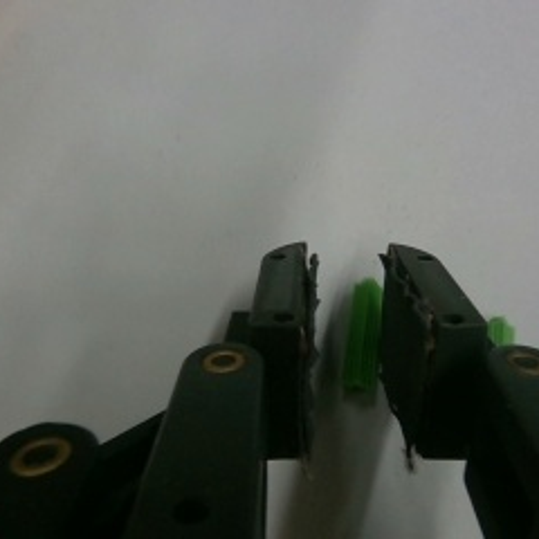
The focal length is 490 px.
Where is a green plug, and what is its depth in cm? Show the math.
Location: (362, 335)
Edge pixels: (359, 392), (368, 278)
Size in pixels = √((368 − 359)² + (392 − 278)²) = 114 px
Physical size ≈ 2.6 cm
Depth = focal length × physical size ÷ size in pixels = 490 × 2.6 ÷ 114 = 11.2 cm
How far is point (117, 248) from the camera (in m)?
0.118
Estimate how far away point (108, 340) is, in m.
0.108
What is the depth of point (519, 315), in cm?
11.6
